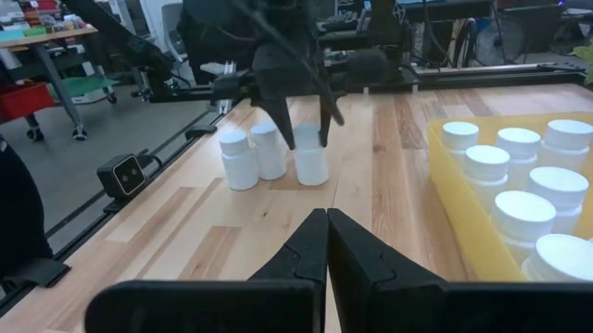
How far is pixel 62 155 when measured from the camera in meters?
2.57

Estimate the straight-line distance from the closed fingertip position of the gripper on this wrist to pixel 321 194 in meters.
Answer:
0.26

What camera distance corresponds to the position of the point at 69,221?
173.4cm

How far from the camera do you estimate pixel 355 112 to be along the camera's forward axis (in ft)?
1.98

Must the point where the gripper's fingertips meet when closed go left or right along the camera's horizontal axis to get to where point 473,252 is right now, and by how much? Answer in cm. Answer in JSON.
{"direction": "right", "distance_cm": 13.4}

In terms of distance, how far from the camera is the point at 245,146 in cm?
37.8

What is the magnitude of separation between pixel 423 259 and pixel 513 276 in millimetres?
96

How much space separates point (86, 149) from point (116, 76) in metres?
1.45

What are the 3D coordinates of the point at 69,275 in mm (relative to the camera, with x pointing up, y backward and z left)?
(-108, -298, 231)

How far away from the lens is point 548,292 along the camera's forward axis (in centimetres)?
3.5

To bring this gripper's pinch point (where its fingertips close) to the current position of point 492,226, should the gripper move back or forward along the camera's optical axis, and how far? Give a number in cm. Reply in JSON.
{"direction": "forward", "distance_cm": 9.5}

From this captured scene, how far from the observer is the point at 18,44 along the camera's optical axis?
235.6 centimetres

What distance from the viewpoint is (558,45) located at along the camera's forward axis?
8.649 ft

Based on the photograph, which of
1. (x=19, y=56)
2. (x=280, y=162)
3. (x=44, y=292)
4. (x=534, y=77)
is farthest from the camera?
(x=19, y=56)

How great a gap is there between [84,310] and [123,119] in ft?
11.52

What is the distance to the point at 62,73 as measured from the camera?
10.804 ft

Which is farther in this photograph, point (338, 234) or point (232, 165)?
point (232, 165)

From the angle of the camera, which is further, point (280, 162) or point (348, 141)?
point (348, 141)

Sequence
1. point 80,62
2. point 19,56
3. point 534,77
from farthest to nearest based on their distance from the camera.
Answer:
point 80,62
point 19,56
point 534,77

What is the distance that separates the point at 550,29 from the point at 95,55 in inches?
182.83

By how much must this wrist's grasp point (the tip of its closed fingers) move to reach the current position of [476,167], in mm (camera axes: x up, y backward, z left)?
(19, -160, -150)

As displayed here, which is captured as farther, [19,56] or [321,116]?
[19,56]

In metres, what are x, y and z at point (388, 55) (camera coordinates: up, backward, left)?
(0.248, -0.655, -0.195)

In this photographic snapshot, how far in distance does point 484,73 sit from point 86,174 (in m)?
2.55

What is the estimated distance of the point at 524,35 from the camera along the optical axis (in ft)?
9.00

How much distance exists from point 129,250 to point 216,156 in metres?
0.21

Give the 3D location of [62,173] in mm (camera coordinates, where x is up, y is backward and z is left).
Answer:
(-40, -2283, 1821)
